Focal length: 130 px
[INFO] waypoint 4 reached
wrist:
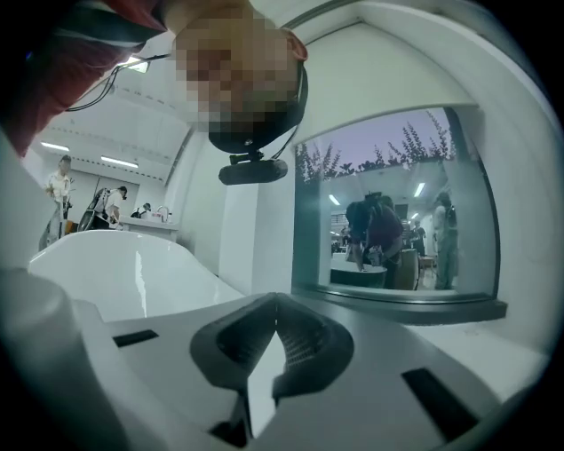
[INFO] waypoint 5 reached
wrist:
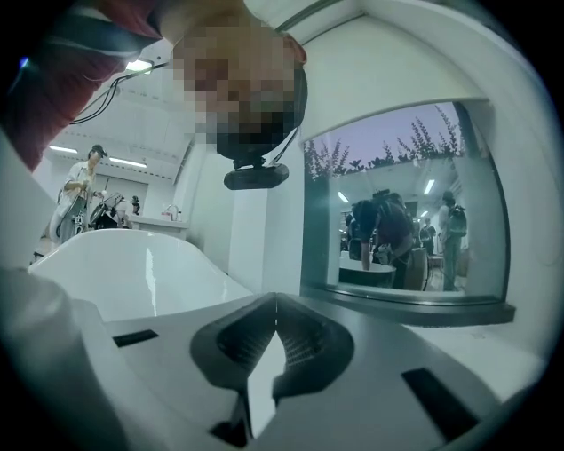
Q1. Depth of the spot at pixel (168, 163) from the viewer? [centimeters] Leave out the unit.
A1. 318.2

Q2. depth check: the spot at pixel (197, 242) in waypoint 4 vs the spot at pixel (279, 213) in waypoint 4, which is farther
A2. spot at pixel (197, 242) in waypoint 4

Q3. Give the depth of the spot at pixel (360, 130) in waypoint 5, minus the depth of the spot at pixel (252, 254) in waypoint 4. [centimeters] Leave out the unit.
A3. 11.7

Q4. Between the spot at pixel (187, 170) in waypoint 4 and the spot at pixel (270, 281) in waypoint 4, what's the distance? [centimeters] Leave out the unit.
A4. 212.9

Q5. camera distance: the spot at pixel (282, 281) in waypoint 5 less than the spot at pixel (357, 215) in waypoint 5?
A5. yes

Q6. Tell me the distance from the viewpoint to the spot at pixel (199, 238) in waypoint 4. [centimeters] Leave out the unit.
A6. 108.4

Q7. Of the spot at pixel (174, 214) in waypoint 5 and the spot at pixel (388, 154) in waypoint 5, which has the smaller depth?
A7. spot at pixel (388, 154) in waypoint 5

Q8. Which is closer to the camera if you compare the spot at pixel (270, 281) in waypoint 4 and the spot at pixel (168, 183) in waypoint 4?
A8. spot at pixel (270, 281) in waypoint 4

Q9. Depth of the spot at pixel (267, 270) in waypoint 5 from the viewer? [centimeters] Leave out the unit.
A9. 36.8

